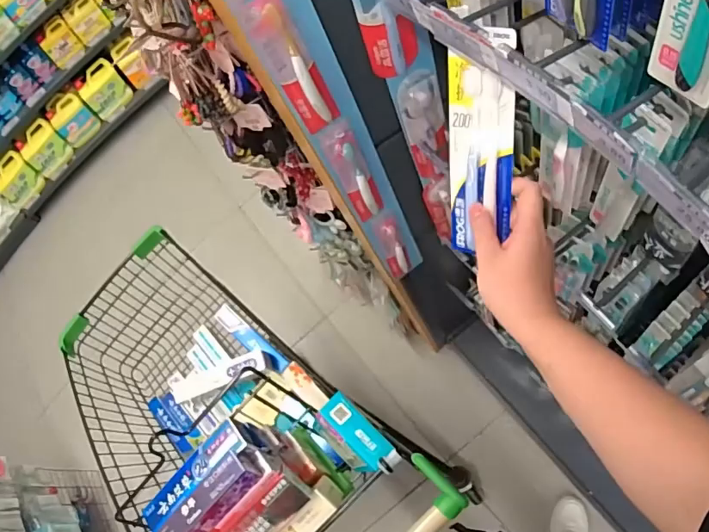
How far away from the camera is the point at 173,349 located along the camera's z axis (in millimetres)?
1316

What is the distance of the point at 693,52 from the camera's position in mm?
253

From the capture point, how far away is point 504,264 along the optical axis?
0.44 metres

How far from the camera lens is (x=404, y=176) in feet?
2.65

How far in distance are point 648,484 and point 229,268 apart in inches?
75.21

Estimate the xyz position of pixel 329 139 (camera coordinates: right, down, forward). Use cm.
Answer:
(-3.5, -15.5, 64.0)

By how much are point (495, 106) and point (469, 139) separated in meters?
0.04

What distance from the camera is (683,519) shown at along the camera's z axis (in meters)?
0.30

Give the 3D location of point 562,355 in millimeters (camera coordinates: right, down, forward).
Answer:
(172, 73, 410)

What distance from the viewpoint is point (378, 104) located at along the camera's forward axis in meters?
0.65

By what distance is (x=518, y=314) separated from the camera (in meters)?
0.43

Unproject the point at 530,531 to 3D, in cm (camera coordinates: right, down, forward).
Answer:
(48.8, 76.1, 131.3)

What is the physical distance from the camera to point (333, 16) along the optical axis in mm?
506

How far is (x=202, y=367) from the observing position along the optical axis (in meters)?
1.21
